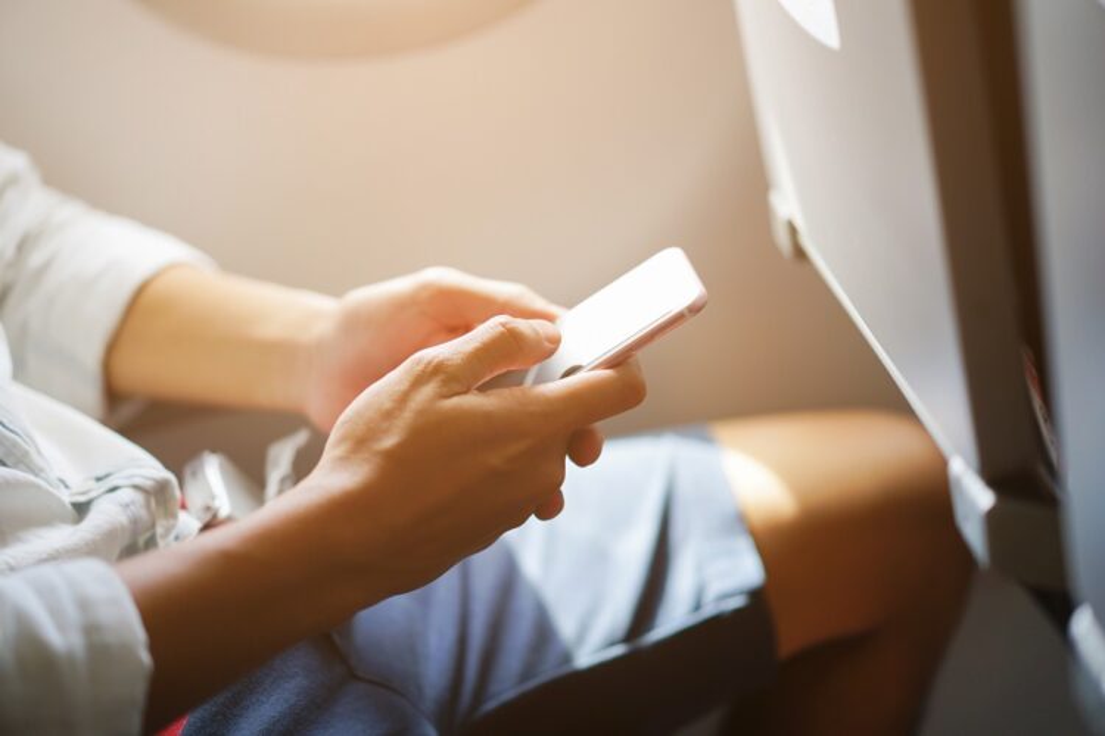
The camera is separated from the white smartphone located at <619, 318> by 74.9 cm.
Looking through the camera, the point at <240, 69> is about 94.5 cm away.
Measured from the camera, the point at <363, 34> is 92.7 cm away.
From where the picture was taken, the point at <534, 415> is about 68.4 cm away.
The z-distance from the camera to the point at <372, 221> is 100.3 cm.
